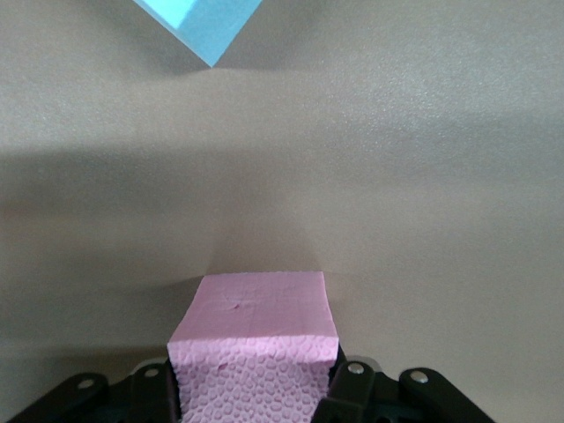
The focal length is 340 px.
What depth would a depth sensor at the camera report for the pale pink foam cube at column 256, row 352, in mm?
113
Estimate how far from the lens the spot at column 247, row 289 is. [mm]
153
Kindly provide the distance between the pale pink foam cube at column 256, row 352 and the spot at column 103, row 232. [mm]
102
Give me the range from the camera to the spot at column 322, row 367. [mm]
114
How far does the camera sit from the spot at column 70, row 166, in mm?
159
